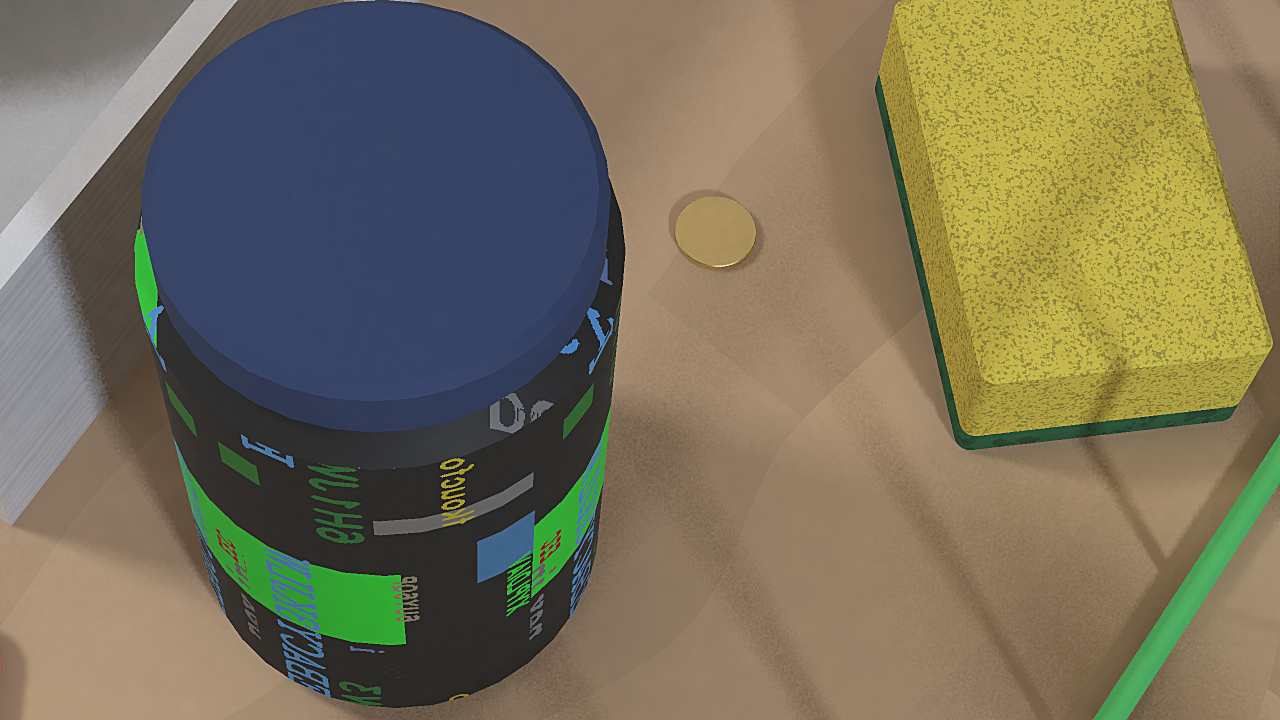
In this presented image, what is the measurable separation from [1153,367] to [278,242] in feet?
0.666

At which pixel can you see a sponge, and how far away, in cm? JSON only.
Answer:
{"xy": [1067, 219], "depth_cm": 53.3}

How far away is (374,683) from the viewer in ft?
1.621

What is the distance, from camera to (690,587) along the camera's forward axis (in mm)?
528

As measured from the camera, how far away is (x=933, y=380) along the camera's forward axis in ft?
1.815

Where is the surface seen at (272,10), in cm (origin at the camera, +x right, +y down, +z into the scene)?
(-7.5, -7.1, 51.7)

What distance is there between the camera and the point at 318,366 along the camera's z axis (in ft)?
1.284

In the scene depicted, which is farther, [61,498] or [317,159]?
[61,498]

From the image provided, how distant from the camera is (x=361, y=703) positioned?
505mm

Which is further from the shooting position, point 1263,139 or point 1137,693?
point 1263,139

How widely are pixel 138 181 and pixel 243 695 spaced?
0.345 ft

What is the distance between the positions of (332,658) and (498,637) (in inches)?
1.26

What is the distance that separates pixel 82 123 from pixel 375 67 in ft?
0.563

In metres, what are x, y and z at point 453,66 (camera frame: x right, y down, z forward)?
(-0.031, -0.048, 0.418)

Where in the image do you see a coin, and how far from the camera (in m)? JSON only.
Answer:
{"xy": [715, 233], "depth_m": 0.565}

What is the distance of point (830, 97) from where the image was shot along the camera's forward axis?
58.6 cm

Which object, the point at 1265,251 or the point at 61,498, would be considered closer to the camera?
the point at 61,498

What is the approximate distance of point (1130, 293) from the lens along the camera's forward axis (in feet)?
1.725

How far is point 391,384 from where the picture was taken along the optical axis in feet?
1.282
